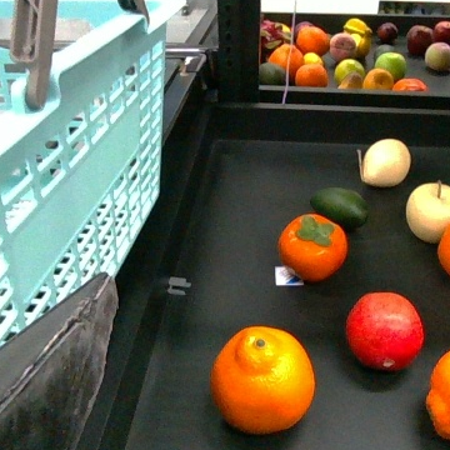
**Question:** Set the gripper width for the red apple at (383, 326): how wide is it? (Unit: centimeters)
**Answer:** 7.9cm

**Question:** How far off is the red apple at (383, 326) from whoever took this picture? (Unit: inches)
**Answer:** 20.1in

